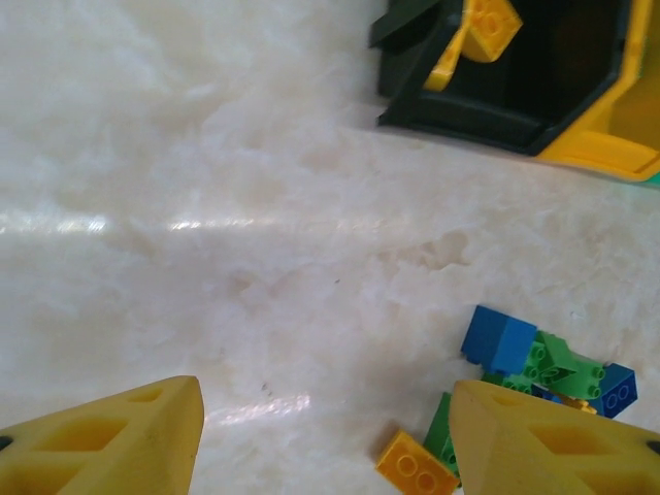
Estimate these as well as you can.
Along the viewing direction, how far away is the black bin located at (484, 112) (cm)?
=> 23.4 centimeters
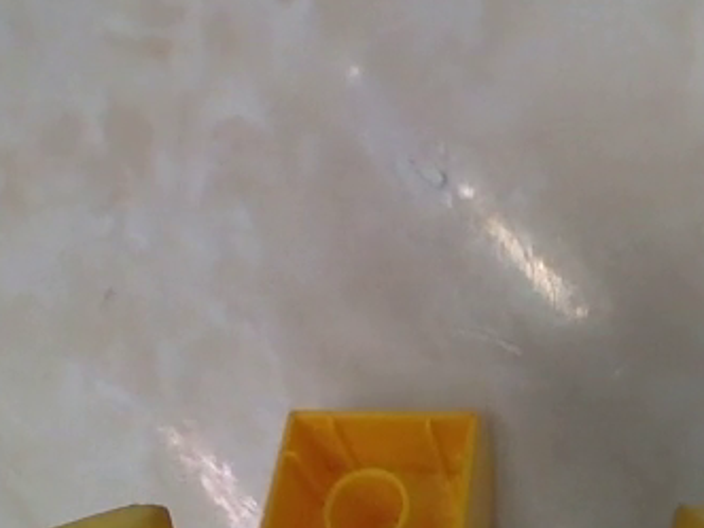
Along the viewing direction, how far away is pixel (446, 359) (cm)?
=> 14.9 centimeters
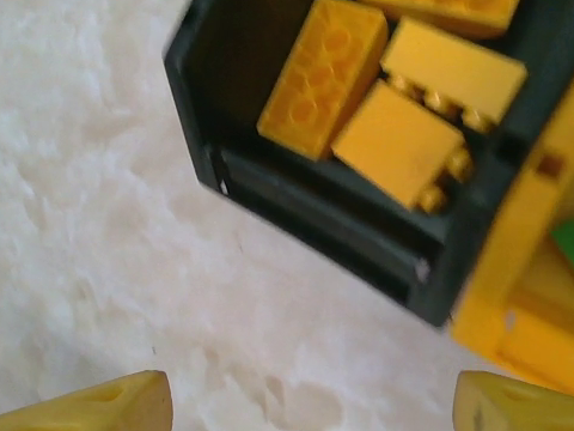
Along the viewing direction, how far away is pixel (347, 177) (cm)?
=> 19.5 centimeters
